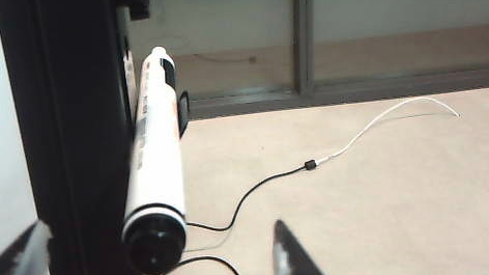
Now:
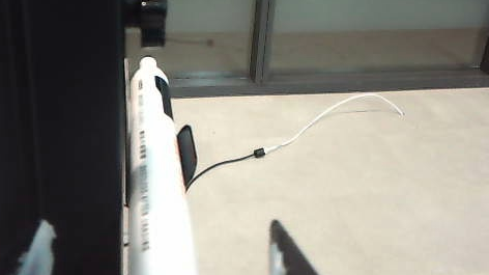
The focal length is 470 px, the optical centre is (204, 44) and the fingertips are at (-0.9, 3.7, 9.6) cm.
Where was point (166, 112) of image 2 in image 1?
[167, 83]
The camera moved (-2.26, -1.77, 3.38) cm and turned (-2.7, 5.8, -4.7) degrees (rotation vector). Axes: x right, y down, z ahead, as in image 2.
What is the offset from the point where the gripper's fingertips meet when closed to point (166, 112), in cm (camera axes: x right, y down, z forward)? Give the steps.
Match in image 1: (167, 83)
Lens distortion: small
Corrected for the turn = (167, 83) rotated by (2.7, -5.8, 4.7) degrees = (117, 56)
Disparity in y = 56 − 112 = -56 px
Pixels from centre = 56 − 44 = 12 px
Depth = (focal length × move down − pixels from centre × move ahead) / disparity = (470 × (-1.77) − 12 × 3.38) / (-56) = (-831.9 − 40.56) / (-56) = -872.46 / (-56) = 15.6 cm
Right of the camera = (x − centre x) × depth / focal length = (166 − 204) × 15.6 / 470 = -1.3 cm
Down from the camera = (y − centre y) × depth / focal length = (112 − 44) × 15.6 / 470 = 2.3 cm
From the fingertips = (right, down, depth) − fingertips = (-1.3, 2.3, 15.6) − (-0.9, 3.7, 9.6) = (-0.4, -1.4, 6.0) cm
Between the fingers? no
